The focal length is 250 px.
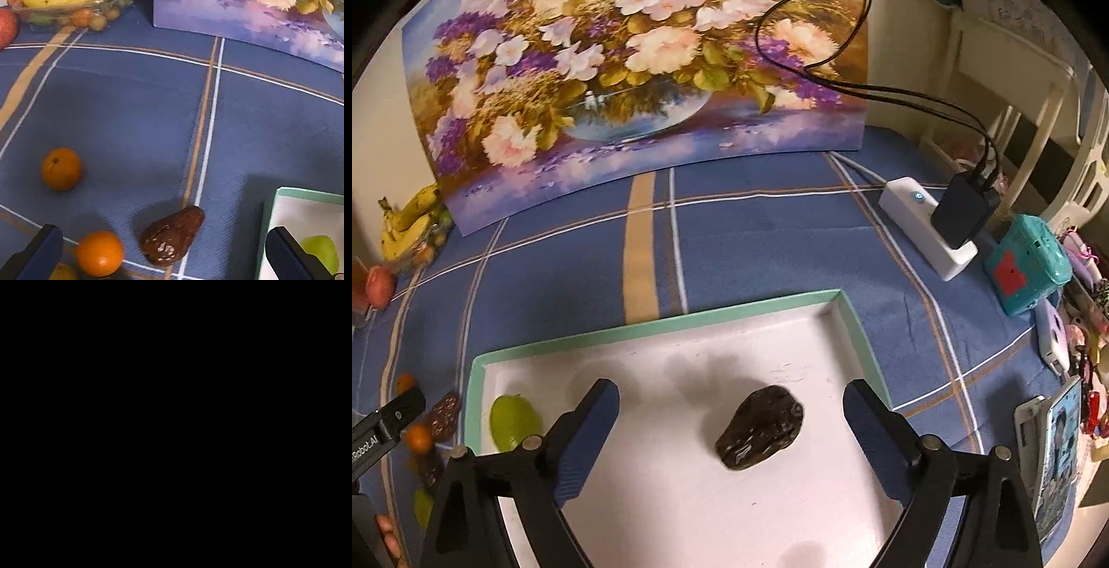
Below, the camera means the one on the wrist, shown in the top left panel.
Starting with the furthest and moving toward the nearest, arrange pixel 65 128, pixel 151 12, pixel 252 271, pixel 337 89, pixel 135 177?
pixel 151 12
pixel 337 89
pixel 65 128
pixel 135 177
pixel 252 271

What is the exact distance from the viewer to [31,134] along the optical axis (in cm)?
22.5

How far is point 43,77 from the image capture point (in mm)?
267

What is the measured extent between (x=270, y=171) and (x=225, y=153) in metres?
0.045

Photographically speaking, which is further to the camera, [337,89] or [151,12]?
[151,12]

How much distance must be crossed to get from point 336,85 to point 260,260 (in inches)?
10.54

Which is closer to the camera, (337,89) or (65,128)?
(65,128)

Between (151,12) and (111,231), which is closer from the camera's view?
(111,231)

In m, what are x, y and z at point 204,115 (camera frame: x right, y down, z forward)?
(0.032, -0.025, 0.239)

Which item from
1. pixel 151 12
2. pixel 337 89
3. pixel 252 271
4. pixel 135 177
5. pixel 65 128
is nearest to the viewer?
pixel 252 271

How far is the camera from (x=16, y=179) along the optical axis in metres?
0.198

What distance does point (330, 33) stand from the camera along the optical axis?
26.3cm

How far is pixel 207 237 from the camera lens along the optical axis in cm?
18.2

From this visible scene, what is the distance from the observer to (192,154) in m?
0.217

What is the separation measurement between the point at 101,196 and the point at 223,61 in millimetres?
210

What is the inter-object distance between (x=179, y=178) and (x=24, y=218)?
0.145m

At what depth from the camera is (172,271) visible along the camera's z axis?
167 millimetres

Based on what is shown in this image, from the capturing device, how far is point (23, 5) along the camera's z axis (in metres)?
0.285

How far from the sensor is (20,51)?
30.3 centimetres

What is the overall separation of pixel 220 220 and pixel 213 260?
0.033m

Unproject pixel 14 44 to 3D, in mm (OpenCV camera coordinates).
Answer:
(-254, -162, 317)

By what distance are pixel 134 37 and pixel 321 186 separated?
0.949 feet

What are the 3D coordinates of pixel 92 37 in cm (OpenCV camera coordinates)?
(-11.0, -14.6, 31.1)
